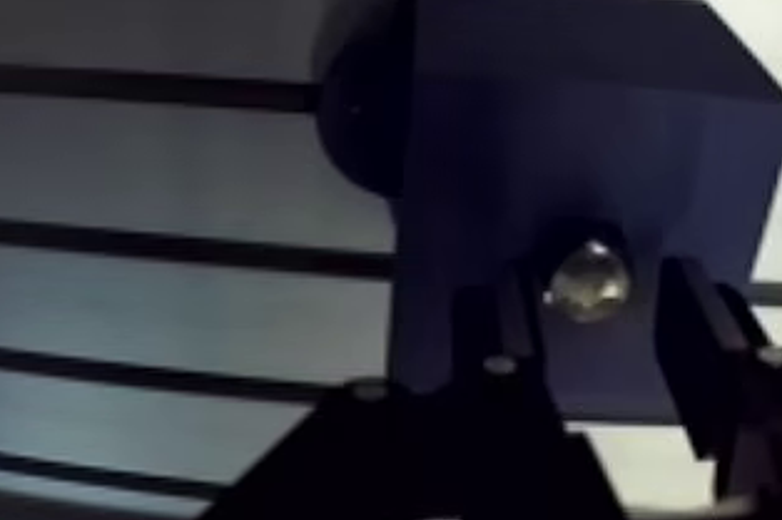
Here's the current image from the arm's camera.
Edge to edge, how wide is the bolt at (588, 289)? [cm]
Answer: ~1.5cm
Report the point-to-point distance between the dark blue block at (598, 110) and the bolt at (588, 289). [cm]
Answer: ~3.5cm
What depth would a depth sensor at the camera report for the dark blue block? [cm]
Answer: ~17.3cm
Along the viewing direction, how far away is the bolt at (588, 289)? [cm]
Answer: ~18.2cm
